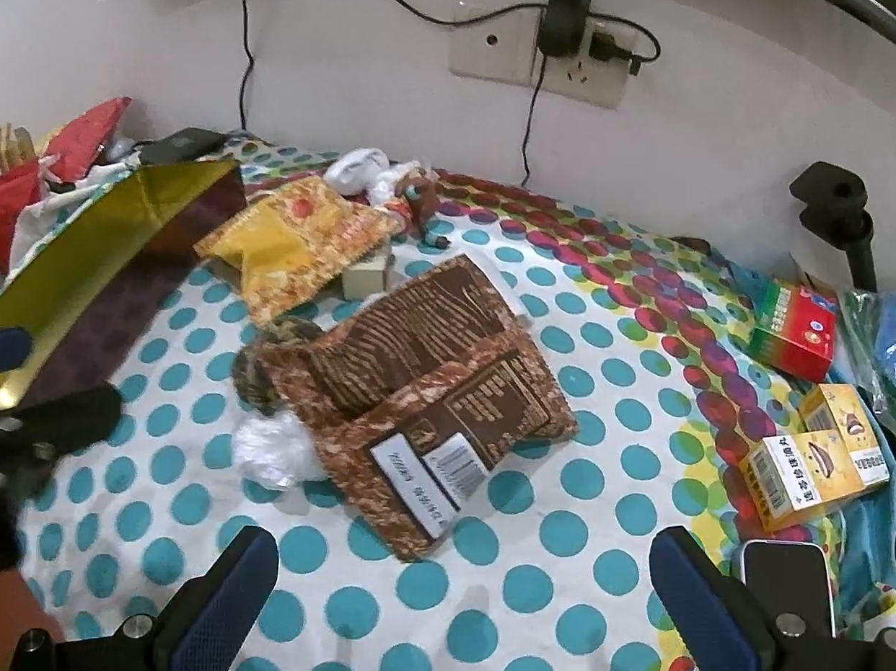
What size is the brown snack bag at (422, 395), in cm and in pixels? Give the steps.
True size ≈ 9.4 cm
Endpoints: (368, 306), (478, 486)
Size in the image = √((478 − 368)² + (486 − 306)²) = 211 px
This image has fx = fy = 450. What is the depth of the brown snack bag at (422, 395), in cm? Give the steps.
Depth = focal length × true size / size in the image = 450 × 9.4 / 211 = 20.0 cm
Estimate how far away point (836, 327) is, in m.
0.283
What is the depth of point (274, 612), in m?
0.172
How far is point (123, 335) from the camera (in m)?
0.245
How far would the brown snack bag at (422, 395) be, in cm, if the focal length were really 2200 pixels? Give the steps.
Depth = focal length × true size / size in the image = 2200 × 9.4 / 211 = 98.0 cm
